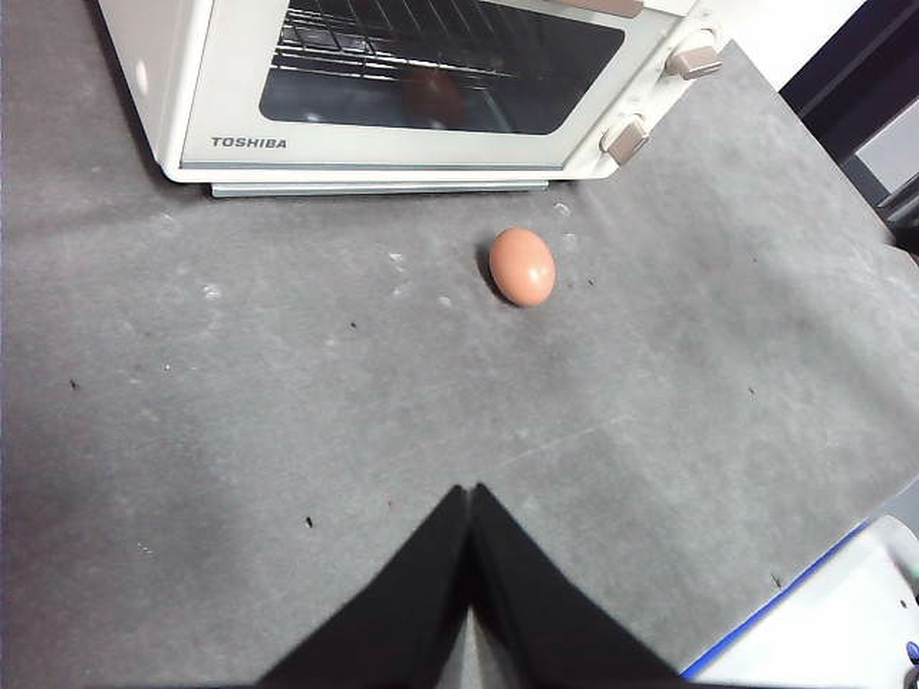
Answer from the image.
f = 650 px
The fingertips would draw level with the egg at (x=521, y=264) after a forward move of 334 mm.
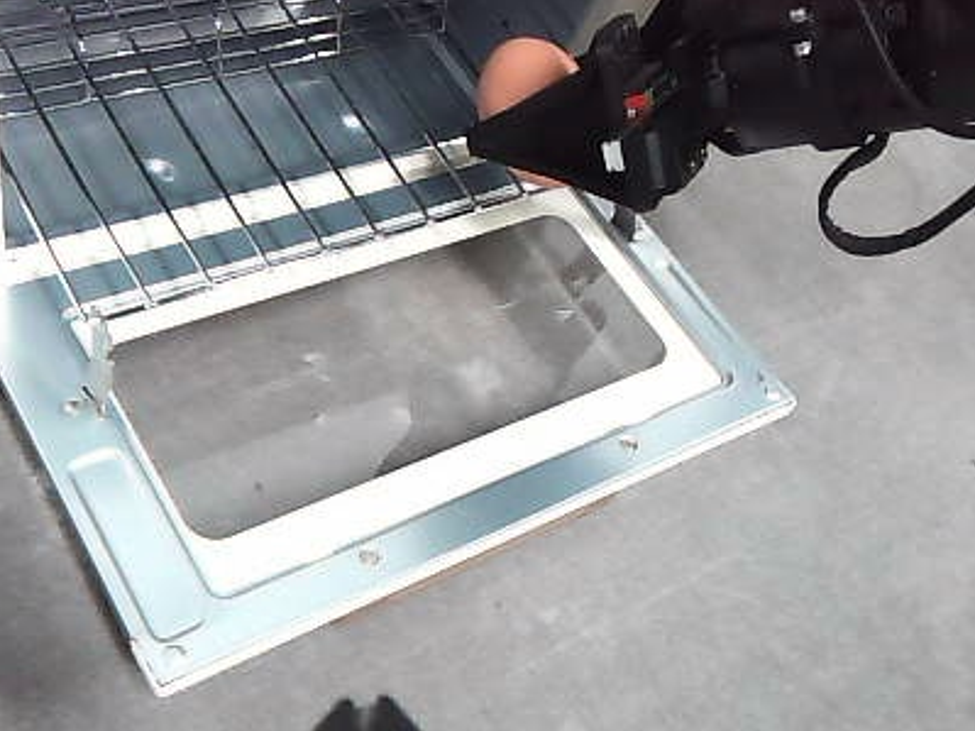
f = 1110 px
The fingertips would draw level with the egg after a forward move of 371 mm.
